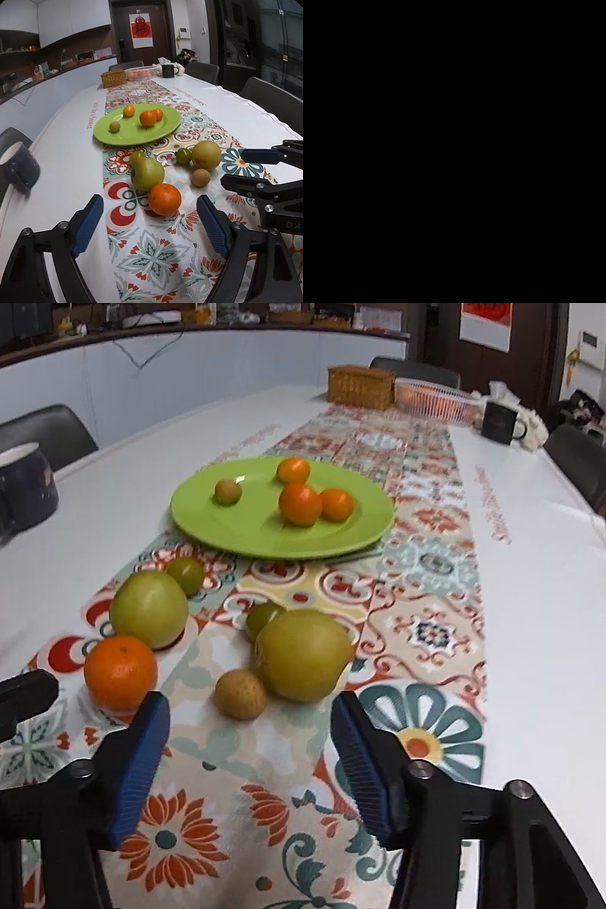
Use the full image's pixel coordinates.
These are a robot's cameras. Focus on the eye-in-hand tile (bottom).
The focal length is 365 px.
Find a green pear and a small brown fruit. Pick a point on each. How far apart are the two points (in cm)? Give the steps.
Green pear: pixel (149, 610), depth ~ 19.9 cm
Small brown fruit: pixel (240, 695), depth ~ 17.5 cm
Difference in the image plane ~ 6.6 cm
Depth difference = 19.9 - 17.5 = 2.4 cm
Distance = sqrt(difference in the image plane**2 + depth difference**2) = sqrt(6.6**2 + 2.4**2) = 7.0 cm
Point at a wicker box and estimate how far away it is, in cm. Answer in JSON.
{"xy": [361, 384], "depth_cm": 75.4}
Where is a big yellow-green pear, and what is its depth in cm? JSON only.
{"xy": [303, 655], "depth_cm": 17.1}
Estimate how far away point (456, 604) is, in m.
0.250
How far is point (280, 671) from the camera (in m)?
0.174
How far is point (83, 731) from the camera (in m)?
0.180
